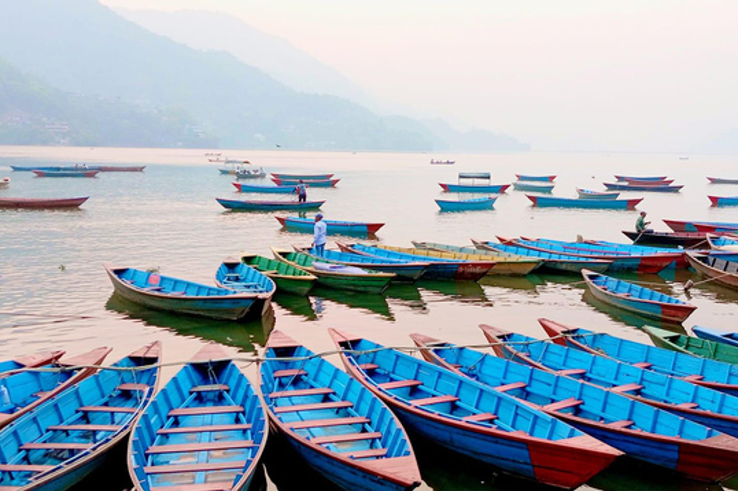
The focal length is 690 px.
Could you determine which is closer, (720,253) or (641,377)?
(641,377)

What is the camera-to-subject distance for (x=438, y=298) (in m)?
27.1

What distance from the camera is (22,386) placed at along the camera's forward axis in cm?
1438

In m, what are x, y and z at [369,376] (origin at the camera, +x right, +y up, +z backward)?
(0.03, -2.93, -15.26)

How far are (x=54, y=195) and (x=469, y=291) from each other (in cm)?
5787

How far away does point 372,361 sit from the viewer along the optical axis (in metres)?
16.0

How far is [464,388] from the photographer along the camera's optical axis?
13770 mm

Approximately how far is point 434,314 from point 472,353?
9281 millimetres

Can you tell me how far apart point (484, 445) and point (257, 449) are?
3.81 meters

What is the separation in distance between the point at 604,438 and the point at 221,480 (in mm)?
6511

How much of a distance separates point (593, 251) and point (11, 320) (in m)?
24.2

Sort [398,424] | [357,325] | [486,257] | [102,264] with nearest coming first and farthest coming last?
[398,424], [357,325], [486,257], [102,264]

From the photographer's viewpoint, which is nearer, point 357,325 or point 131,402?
point 131,402

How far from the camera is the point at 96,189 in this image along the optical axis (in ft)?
261

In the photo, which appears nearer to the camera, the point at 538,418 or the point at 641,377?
the point at 538,418

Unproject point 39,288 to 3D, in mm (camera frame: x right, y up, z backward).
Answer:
(-13361, -1794, -29197)

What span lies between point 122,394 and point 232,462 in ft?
15.3

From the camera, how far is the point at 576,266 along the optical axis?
3019 cm

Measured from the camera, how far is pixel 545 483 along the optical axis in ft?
36.7

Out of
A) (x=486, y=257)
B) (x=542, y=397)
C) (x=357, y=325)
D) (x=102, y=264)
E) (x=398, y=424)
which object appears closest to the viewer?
(x=398, y=424)

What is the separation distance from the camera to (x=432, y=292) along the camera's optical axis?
1103 inches

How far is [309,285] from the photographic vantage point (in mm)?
25539

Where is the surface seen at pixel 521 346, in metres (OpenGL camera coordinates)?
(3.89, -2.56, -17.07)
